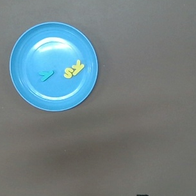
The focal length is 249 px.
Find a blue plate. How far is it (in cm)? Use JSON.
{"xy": [32, 53], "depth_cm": 56.4}
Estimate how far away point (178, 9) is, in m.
0.549
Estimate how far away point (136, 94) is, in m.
0.586
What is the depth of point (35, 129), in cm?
60.5
